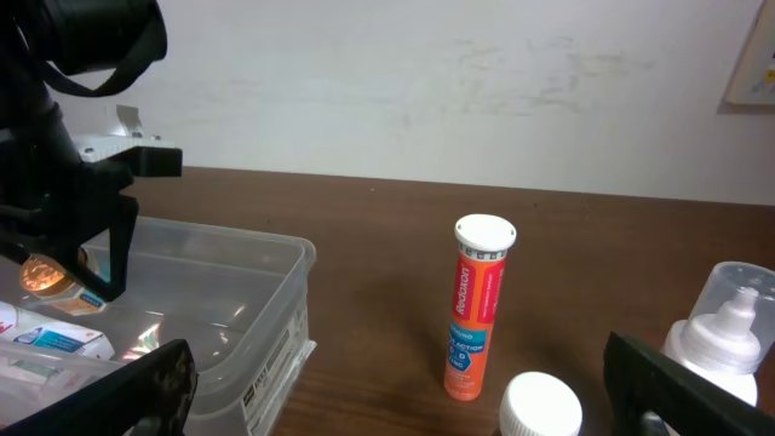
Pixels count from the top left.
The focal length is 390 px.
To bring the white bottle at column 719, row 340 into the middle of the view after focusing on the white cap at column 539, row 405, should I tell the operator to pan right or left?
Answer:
right
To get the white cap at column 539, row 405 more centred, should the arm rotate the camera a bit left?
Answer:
no
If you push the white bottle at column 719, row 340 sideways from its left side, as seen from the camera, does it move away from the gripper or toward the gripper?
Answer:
away from the gripper
